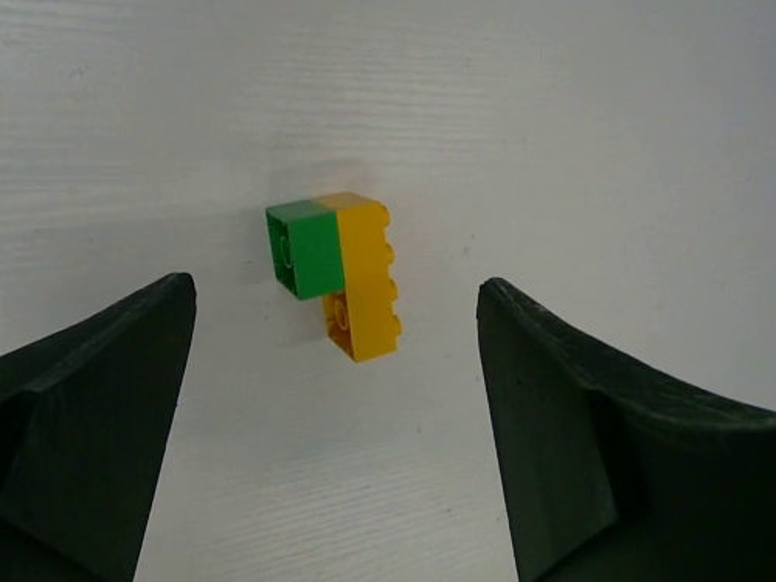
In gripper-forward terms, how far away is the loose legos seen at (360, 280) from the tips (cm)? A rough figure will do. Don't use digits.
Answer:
Five centimetres.
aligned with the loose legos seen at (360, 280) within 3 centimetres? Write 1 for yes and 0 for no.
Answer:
0
